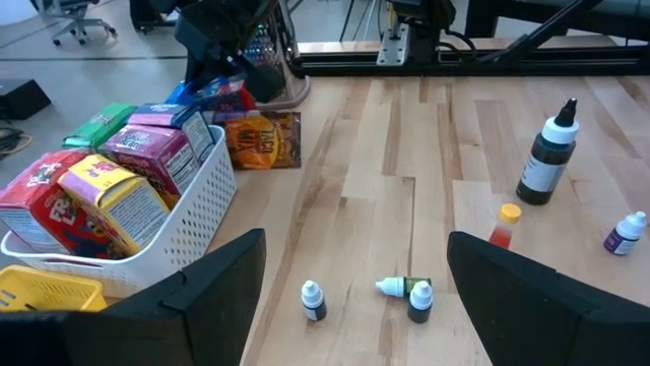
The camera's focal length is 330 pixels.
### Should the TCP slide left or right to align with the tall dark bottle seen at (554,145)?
right

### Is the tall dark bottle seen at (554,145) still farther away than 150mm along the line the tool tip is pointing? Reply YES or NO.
YES

